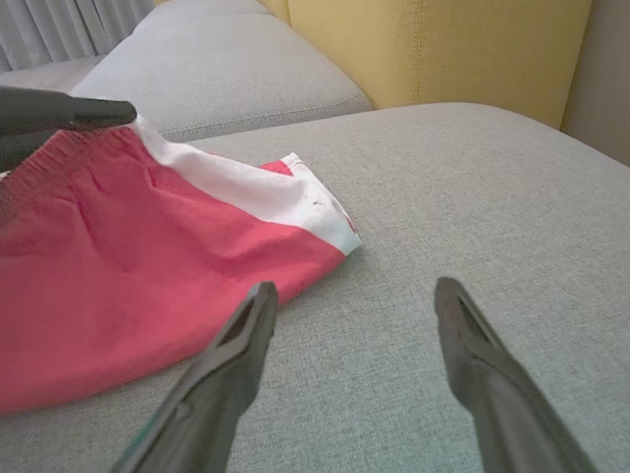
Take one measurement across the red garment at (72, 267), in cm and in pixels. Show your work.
Actual size: about 11.3 cm
Edge pixels: (16, 169), (136, 378)
Size in pixels = sqrt((136 - 16)^2 + (378 - 169)^2) = 241 px
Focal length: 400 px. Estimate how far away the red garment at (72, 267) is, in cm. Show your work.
Depth = focal length * actual size / size in pixels = 400 * 11.3 / 241 = 18.8 cm
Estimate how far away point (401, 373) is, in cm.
17.9
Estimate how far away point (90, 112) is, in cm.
17.9
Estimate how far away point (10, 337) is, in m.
0.17
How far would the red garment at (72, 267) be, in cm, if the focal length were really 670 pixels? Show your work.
Depth = focal length * actual size / size in pixels = 670 * 11.3 / 241 = 31.4 cm
